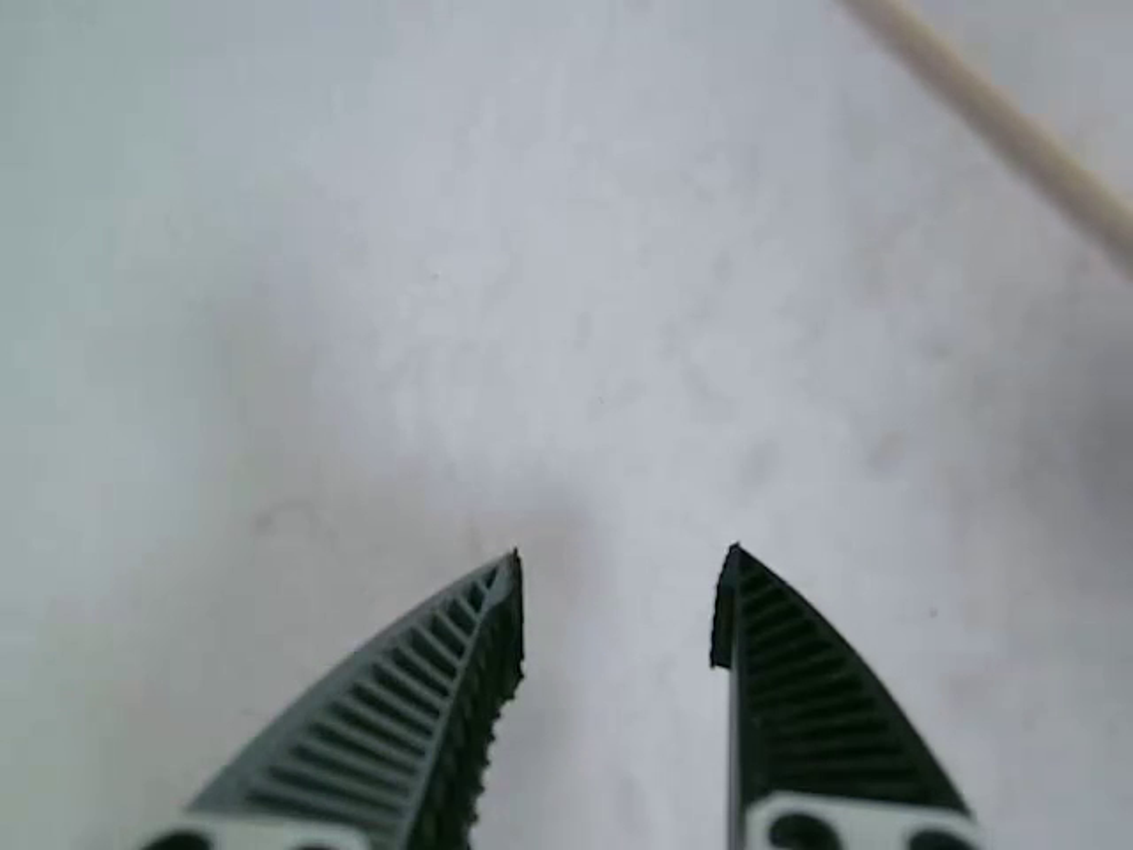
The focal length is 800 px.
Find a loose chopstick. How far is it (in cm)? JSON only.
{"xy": [1001, 121], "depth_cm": 18.3}
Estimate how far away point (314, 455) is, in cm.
19.1
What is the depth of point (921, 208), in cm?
18.1
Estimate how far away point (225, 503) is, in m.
0.191
